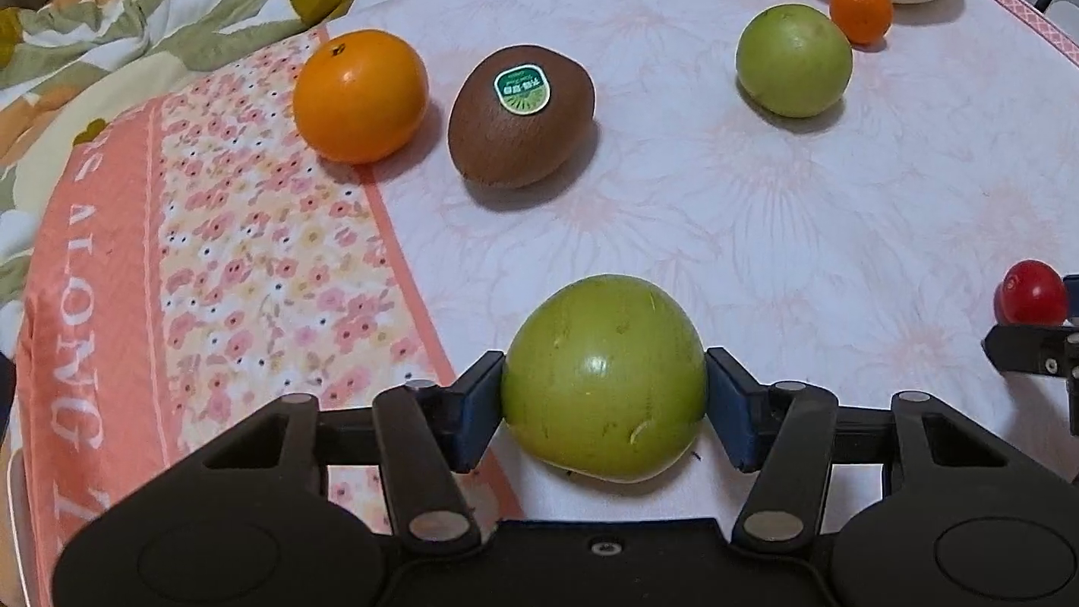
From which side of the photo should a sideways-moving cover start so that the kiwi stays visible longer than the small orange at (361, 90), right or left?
Left.
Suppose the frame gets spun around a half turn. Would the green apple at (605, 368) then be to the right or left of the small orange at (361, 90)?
Left.
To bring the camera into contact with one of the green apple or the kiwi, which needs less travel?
The green apple.
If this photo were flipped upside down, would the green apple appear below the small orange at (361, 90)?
No.
